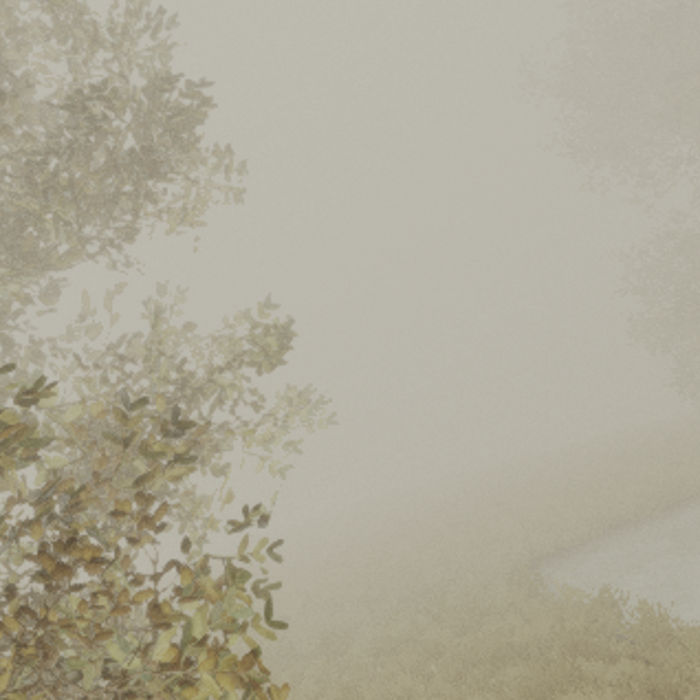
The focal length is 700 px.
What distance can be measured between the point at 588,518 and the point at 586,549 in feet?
4.28

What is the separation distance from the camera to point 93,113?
20.4 ft

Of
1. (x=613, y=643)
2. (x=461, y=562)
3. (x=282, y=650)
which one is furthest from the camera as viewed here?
(x=461, y=562)

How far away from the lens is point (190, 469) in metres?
4.16

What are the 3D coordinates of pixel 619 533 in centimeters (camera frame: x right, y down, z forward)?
(615, 427, 1729)

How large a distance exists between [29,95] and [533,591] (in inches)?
461

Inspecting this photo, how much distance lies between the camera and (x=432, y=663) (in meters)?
10.5

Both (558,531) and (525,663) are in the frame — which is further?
(558,531)

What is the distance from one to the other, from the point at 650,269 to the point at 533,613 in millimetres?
21392

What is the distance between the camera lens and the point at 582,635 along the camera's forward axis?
923 cm

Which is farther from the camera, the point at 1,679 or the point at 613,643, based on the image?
the point at 613,643

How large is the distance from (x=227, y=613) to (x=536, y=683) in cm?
619

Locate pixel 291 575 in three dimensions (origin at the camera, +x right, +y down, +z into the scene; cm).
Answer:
(-221, 795, 2487)

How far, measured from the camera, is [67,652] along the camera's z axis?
23.0ft

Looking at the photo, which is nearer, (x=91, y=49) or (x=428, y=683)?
(x=91, y=49)

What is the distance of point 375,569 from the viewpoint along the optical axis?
19293 mm

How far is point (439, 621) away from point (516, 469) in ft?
77.8

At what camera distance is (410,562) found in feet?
63.3

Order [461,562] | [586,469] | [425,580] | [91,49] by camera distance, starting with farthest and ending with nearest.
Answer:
[586,469]
[461,562]
[425,580]
[91,49]

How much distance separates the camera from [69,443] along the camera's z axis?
194 inches

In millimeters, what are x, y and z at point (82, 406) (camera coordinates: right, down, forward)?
(-1904, 394, 4787)

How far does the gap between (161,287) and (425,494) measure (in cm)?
3345
